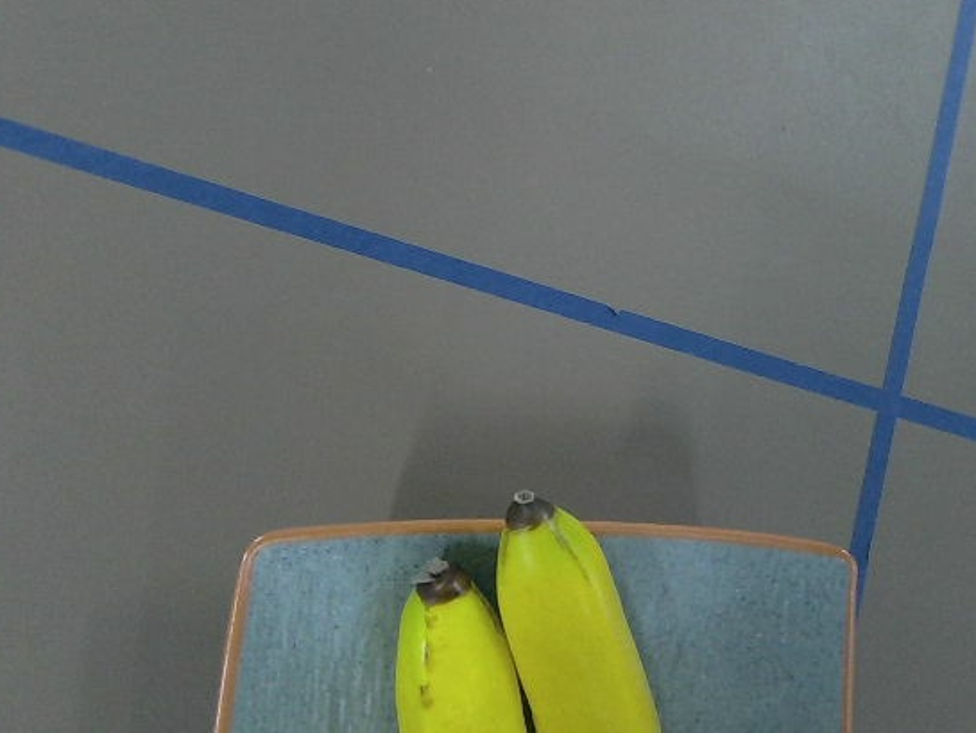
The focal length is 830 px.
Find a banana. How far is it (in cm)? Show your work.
Position in the image: (559, 603)
Edge pixels: (508, 638), (620, 601)
Size in pixels = √((620 - 508)² + (638 - 601)²) = 118 px
Actual size ≈ 3.7 cm
Distance = focal length × actual size / size in pixels = 830 × 3.7 / 118 = 26.0 cm
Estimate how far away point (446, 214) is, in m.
0.34
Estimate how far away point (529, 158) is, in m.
0.35
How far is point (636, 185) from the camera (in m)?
0.35
